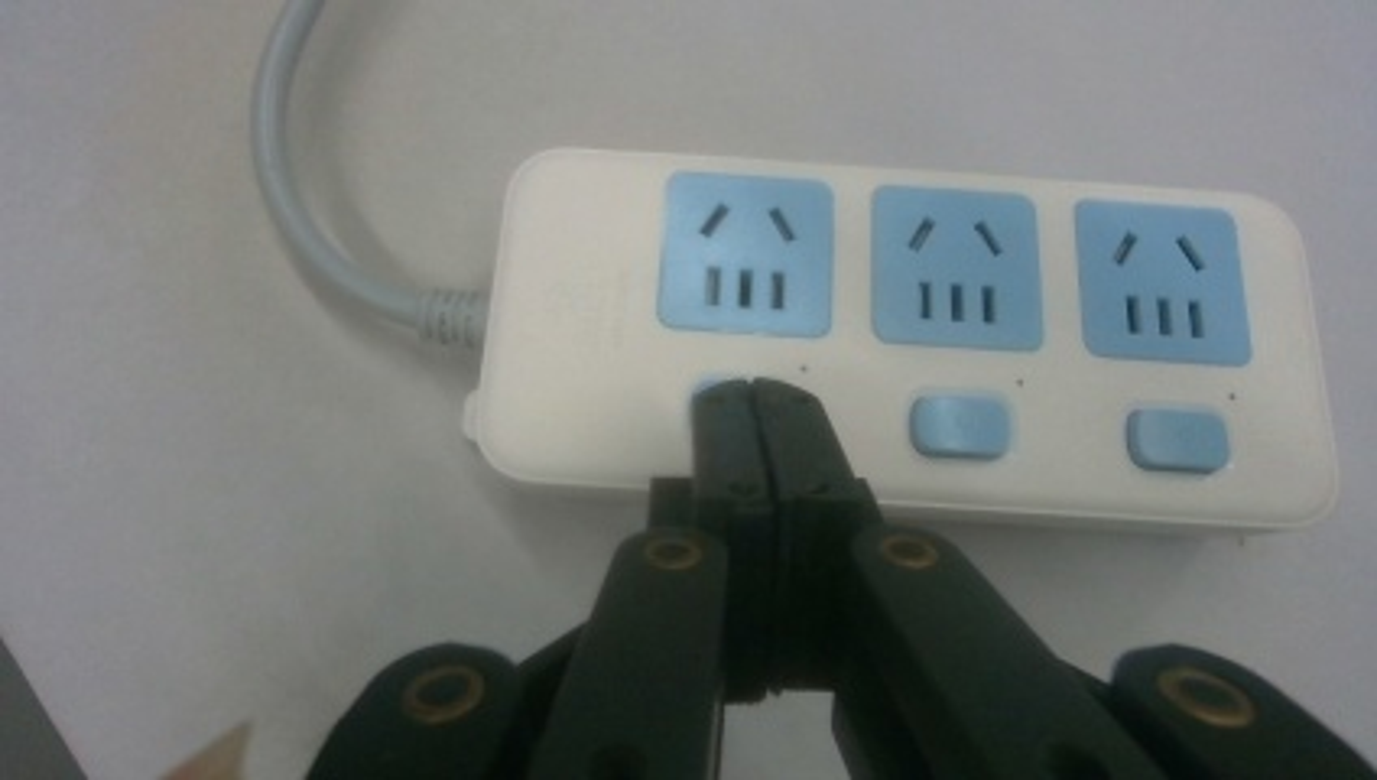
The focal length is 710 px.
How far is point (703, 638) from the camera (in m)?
0.06
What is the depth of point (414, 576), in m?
0.15
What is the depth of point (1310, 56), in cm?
18.9
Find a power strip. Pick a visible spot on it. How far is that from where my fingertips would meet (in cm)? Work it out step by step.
Where the fingertips would meet: at (743, 430), depth ≈ 11.2 cm
Power strip: at (1044, 333), depth ≈ 13.8 cm
Forward = object depth − fingertip depth = 13.8 − 11.2 = 2.6 cm
Right of the fingertips ≈ 6.1 cm
Down from the fingertips ≈ -1.8 cm
Total distance = √(forward² + right² + down²) = √(2.6² + 6.1² + (-1.8)²) = 6.9 cm
